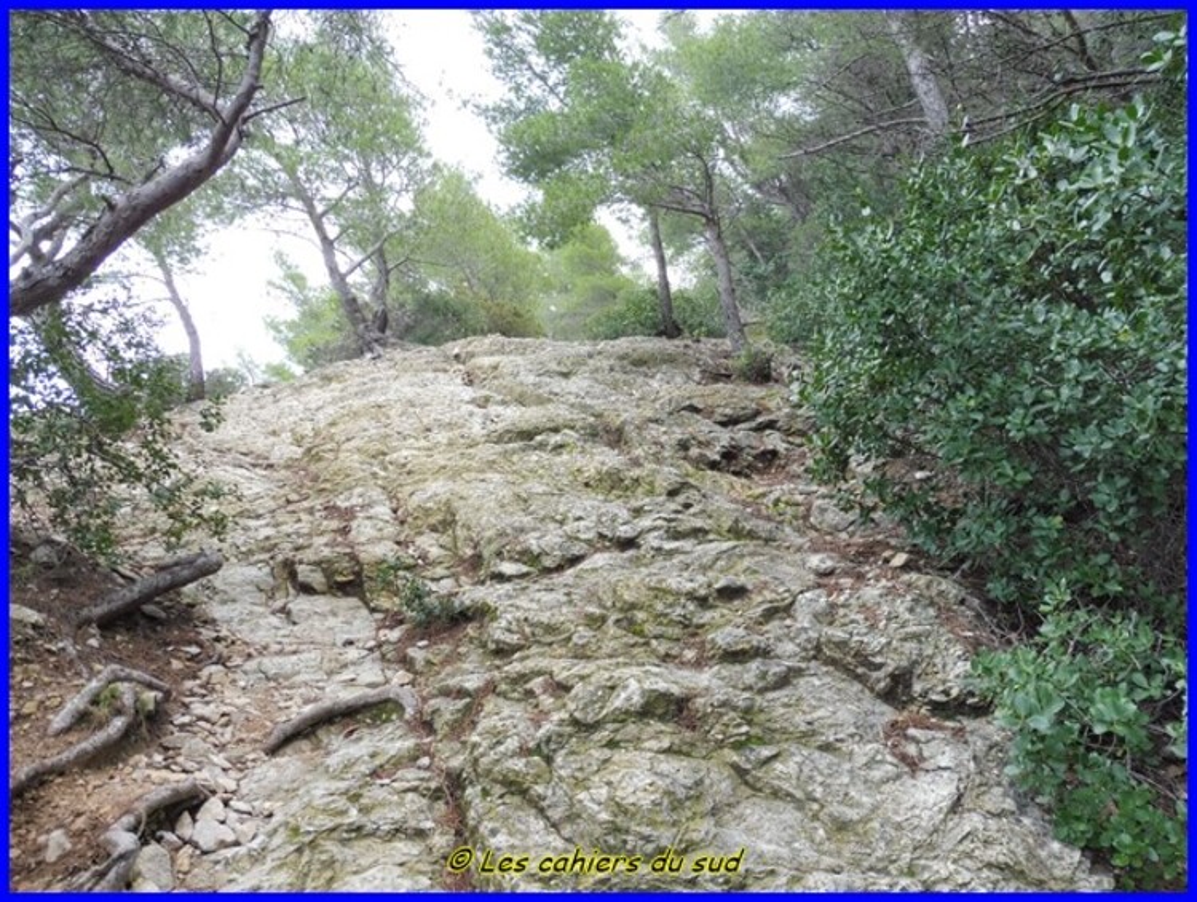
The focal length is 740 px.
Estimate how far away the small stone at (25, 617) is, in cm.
446.1
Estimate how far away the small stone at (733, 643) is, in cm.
445.7
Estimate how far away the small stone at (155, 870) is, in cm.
302.0
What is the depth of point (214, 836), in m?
3.27
